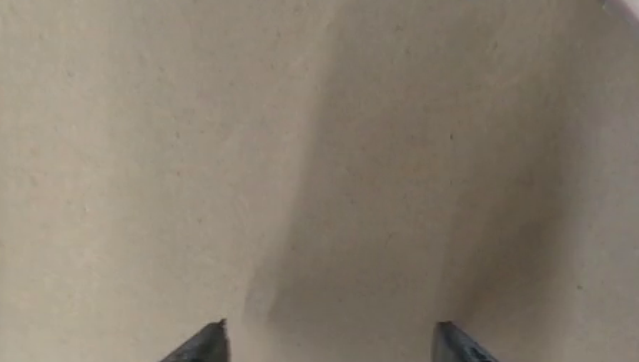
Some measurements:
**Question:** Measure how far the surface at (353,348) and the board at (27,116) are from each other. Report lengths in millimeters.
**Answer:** 110

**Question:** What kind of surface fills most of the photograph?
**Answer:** It is a plain, flat brown surface that resembles cardboard or fibreboard, marked with small specks.

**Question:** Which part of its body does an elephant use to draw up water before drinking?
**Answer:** An elephant uses its trunk to draw up water, which it then pours into its mouth.

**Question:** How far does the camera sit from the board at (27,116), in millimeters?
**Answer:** 174

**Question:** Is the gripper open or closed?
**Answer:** The gripper is open, with a clear gap between its two dark tips.

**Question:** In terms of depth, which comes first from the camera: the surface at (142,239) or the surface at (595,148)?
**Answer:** surface at (595,148)

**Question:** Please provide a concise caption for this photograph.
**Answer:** Gripper tips above a shadowed, speckled brown surface

